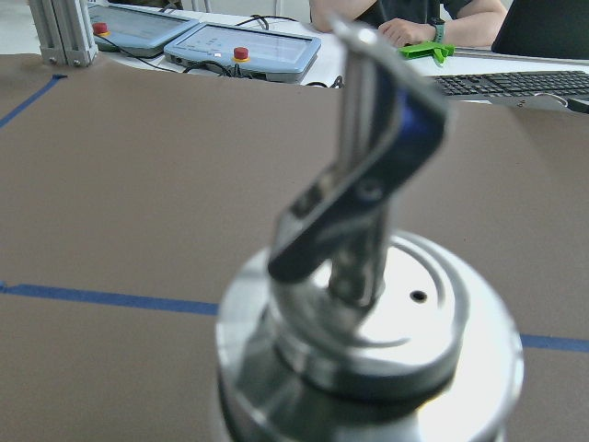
Which lies at a shorter distance from the camera: point 102,235 or point 69,34?
Answer: point 102,235
depth of point 88,191
Report lengths in centimetres.
Answer: 38.3cm
For this image, determine the depth of point 232,28. Report lengths in centimetres.
Answer: 99.9cm
What distance is point 311,293 from the camera at, in centimetres?
Answer: 13.9cm
Hey, which is nearer the camera, point 201,132 or point 328,53?
Answer: point 201,132
